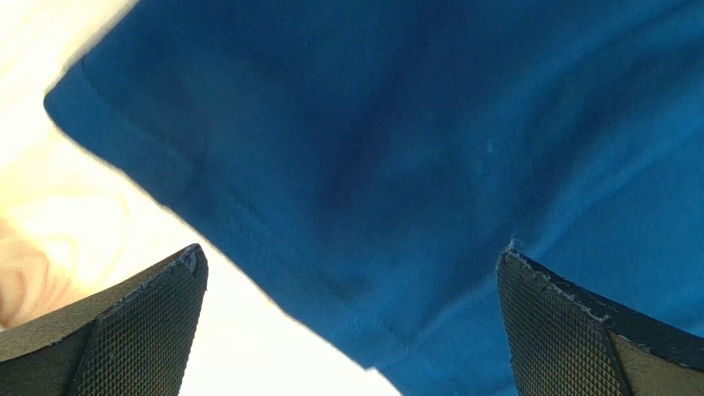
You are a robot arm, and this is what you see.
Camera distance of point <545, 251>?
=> 17.2 cm
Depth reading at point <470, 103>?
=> 14.3 cm
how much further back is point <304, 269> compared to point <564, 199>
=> 2.8 cm
